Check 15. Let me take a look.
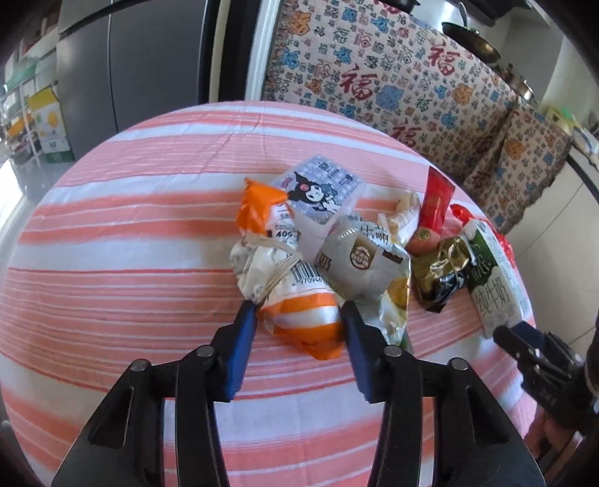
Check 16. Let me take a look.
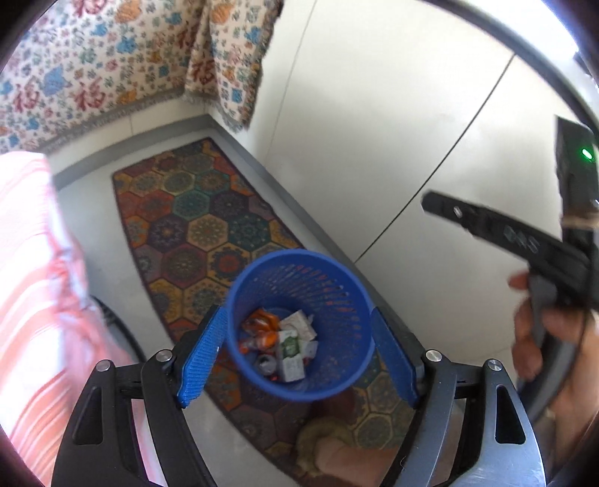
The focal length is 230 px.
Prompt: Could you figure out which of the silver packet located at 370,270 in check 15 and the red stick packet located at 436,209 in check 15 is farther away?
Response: The red stick packet.

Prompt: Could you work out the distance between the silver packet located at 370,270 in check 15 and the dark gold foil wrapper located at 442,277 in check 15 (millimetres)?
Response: 78 millimetres

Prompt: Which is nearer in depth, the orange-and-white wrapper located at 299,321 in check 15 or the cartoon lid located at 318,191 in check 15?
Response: Closer: the orange-and-white wrapper

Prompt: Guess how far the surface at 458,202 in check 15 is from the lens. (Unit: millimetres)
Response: Roughly 303 millimetres from the viewpoint.

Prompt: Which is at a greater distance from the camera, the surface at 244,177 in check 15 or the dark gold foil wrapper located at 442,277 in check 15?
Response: The surface at 244,177 in check 15 is the more distant one.

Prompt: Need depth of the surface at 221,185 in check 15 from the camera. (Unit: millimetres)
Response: Looks like 200 millimetres.

